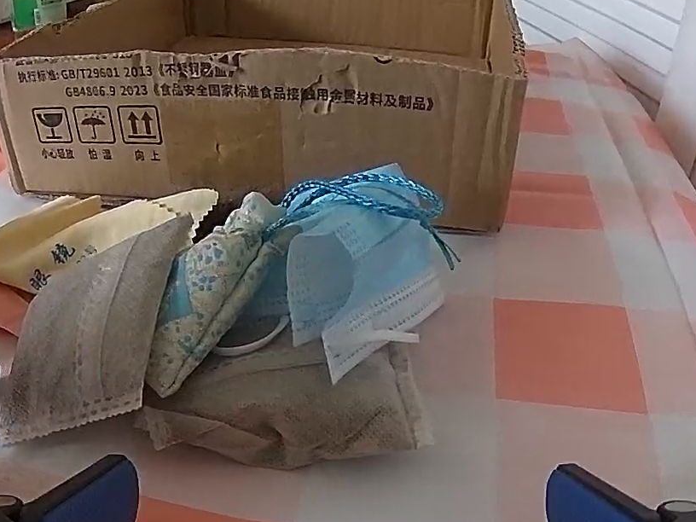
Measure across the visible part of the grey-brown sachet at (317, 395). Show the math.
Physical span ≈ 8.6 cm
Opposite edges: (139, 423), (415, 380)
Span in the image = √((415 − 139)² + (423 − 380)²) = 279 px
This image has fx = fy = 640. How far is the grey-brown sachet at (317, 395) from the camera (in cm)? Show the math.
Depth = focal length × physical span ÷ span in the image = 640 × 8.6 ÷ 279 = 19.7 cm
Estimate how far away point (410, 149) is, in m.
0.26
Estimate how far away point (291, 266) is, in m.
0.18
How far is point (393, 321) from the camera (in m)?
0.19
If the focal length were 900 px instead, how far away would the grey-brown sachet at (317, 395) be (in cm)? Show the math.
Depth = focal length × physical span ÷ span in the image = 900 × 8.6 ÷ 279 = 27.7 cm
